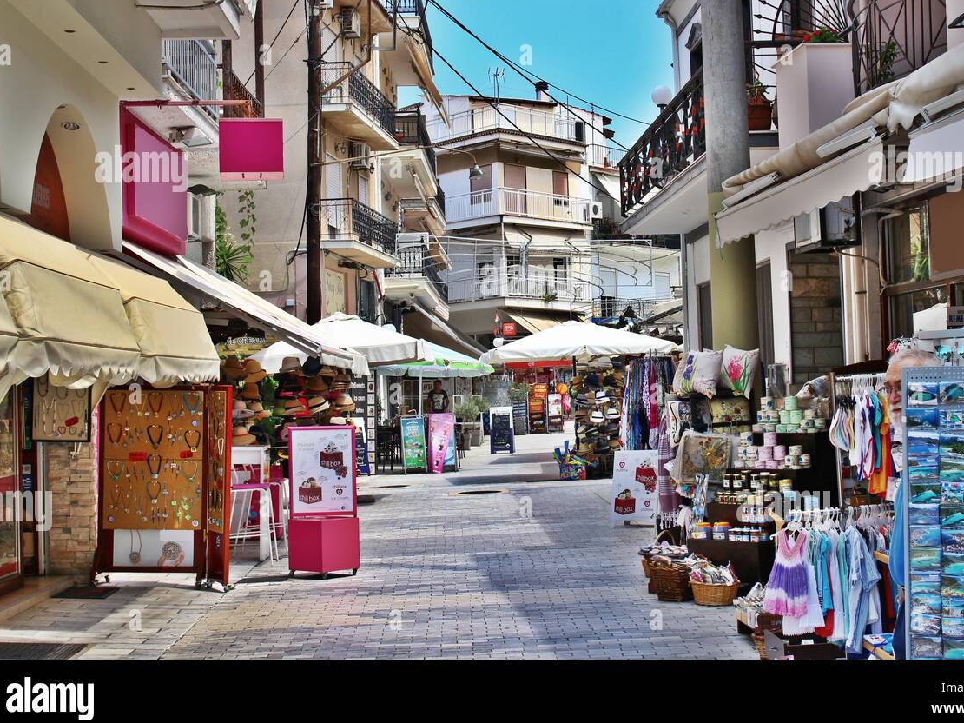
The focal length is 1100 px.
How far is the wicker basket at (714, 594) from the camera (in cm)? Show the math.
Endpoints: (691, 593), (737, 594)
Real size ≈ 38.0 cm
Apparent size = √((737 − 691)² + (594 − 593)²) = 46 px
Depth = focal length × real size / apparent size = 1100 × 38.0 / 46 = 908.7 cm
